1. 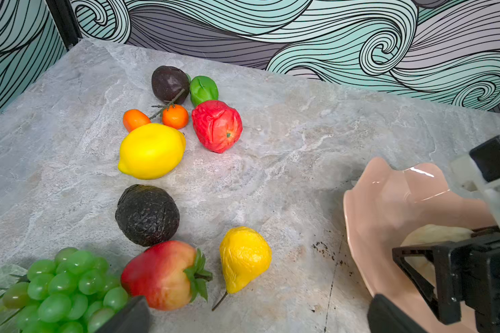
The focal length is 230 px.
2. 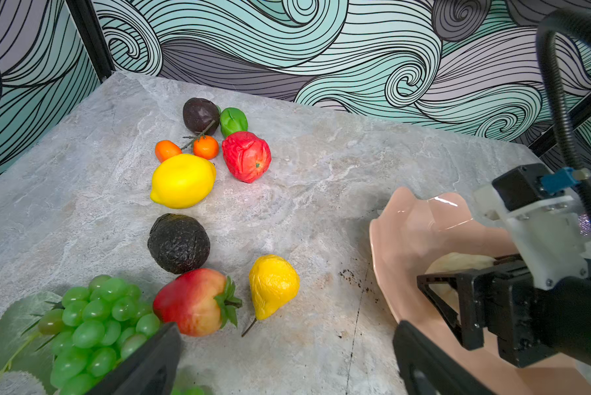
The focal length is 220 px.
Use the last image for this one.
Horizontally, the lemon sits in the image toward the left.
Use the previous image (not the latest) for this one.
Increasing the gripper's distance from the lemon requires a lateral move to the right.
